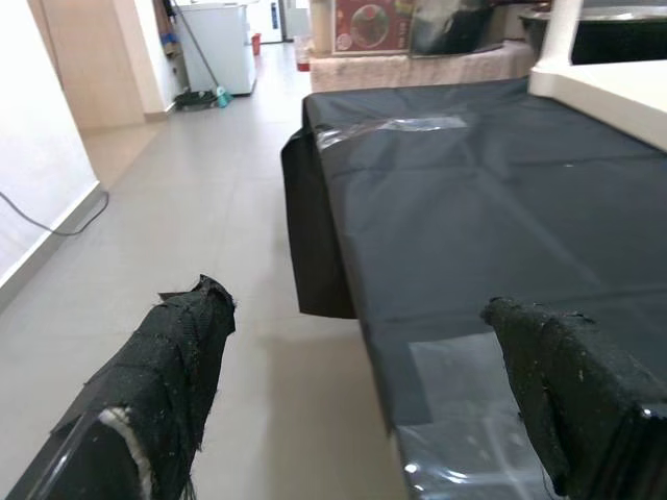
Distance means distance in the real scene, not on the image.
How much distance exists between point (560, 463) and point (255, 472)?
94.6cm

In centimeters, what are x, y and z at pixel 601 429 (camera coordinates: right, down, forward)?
(4.0, 2.7, 6.4)

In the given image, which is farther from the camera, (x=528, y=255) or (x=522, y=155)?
(x=522, y=155)

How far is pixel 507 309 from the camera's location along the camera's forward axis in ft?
0.318

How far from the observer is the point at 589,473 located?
0.067 m

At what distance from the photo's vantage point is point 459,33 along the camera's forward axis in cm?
101.4

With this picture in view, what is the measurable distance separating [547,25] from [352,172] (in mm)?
480

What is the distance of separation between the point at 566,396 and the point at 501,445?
0.417 feet

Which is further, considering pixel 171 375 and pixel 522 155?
pixel 522 155

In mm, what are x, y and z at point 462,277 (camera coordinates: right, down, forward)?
(84, 17, 278)

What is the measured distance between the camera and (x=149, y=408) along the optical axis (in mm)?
62

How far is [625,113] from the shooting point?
0.495m

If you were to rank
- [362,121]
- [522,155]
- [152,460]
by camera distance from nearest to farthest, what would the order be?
[152,460] → [522,155] → [362,121]

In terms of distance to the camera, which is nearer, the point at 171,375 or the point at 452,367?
the point at 171,375

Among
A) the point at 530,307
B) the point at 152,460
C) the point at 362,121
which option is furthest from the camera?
the point at 362,121

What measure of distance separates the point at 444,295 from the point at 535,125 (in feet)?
1.211

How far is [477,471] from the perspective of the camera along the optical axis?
17.3 centimetres

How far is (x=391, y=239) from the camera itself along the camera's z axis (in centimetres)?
32.2

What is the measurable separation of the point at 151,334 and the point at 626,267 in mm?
301

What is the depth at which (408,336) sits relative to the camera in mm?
237

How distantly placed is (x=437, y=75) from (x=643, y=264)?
2.910ft

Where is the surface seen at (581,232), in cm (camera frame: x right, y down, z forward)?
(18.3, -1.4, 31.4)

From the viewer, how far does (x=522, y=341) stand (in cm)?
8.8
